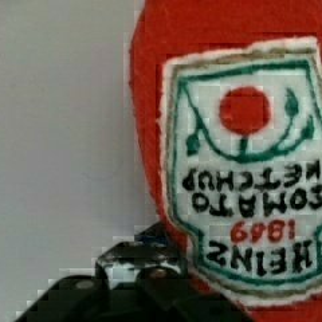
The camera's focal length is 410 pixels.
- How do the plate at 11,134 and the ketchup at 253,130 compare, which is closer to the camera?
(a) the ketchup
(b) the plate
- a
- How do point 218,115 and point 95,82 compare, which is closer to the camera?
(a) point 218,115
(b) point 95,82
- a
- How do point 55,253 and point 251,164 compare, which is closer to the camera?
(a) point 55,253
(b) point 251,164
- b
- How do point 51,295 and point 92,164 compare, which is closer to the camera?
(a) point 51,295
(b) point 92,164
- a
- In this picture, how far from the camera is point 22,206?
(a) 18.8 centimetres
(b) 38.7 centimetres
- a
